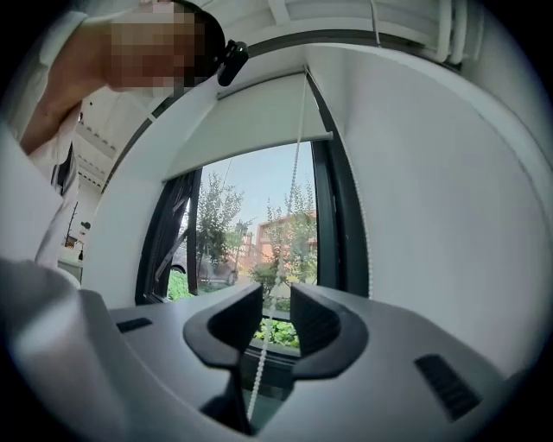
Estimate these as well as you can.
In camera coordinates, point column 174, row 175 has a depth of nineteen inches.
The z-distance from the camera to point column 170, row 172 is twenty inches.
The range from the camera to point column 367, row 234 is eight inches.
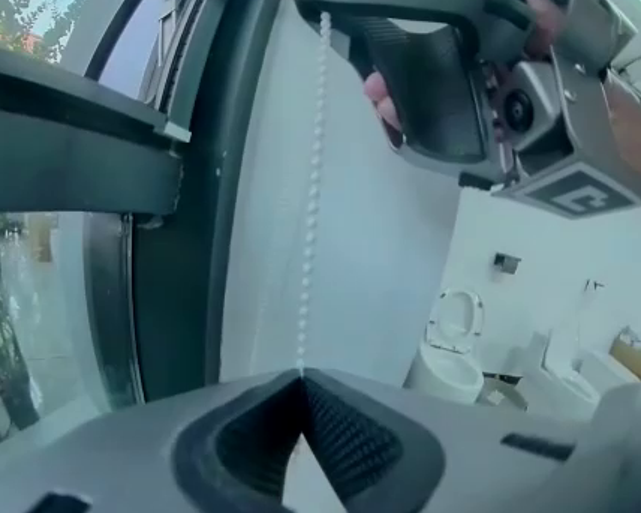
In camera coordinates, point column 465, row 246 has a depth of sixty-three inches.
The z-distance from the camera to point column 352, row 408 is three inches.
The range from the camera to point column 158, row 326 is ten inches.
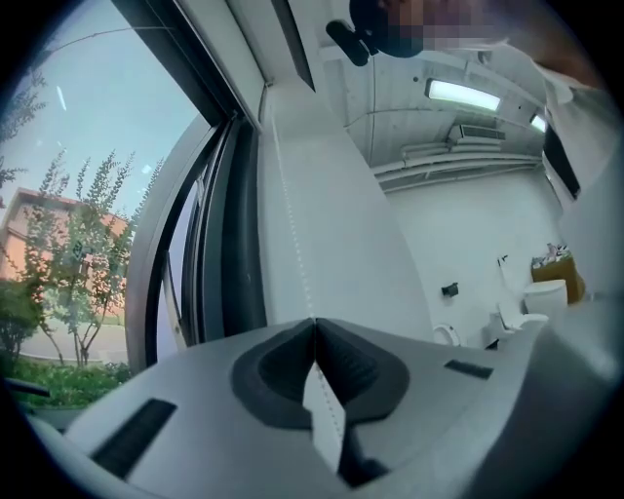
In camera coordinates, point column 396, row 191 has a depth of seventy-five inches.
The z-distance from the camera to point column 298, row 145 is twelve inches.
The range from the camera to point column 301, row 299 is eight inches.
